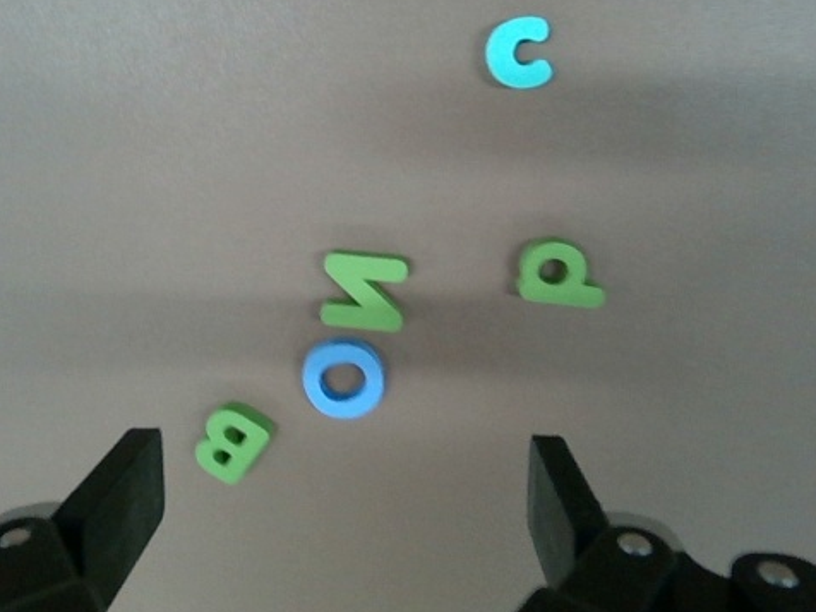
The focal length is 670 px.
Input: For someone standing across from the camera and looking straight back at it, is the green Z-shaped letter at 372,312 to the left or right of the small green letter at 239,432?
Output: left
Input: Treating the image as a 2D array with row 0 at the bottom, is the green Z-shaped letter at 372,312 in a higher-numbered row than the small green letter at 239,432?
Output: yes
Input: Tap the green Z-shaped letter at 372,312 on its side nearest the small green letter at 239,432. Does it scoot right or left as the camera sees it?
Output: right
